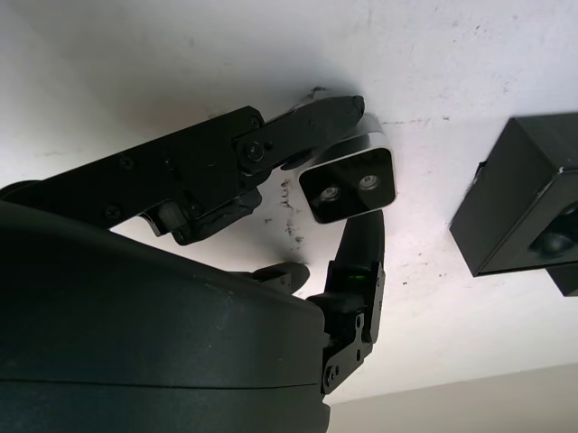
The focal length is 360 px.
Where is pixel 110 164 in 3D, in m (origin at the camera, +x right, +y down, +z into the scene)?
(-0.040, -0.011, 0.075)

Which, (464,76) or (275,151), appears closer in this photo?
(275,151)

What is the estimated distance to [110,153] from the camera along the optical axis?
0.148 m

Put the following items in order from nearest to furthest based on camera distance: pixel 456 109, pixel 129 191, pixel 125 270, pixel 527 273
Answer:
pixel 125 270 → pixel 129 191 → pixel 456 109 → pixel 527 273

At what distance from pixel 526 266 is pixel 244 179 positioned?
186 millimetres

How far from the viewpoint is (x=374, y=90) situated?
142mm

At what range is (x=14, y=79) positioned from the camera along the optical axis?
12.0 cm

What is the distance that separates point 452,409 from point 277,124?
706 mm

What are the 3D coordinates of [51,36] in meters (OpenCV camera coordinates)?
(-0.078, -0.058, 0.112)

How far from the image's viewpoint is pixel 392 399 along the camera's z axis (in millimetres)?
624

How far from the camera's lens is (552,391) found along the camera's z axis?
644 mm

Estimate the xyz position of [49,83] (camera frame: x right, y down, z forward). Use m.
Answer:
(-0.086, -0.047, 0.123)

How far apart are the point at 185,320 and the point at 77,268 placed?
0.019m

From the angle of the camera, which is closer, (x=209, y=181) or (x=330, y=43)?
(x=209, y=181)

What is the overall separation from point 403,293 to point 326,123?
22.4 centimetres

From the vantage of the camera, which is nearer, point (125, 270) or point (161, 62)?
point (125, 270)

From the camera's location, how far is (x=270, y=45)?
0.403 feet

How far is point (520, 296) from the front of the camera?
13.64 inches

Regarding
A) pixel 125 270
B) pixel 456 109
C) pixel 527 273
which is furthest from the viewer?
pixel 527 273

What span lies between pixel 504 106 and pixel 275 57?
10.6 cm

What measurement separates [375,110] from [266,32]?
0.183 ft

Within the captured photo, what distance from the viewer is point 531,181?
153 mm

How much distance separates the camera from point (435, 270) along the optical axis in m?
0.274
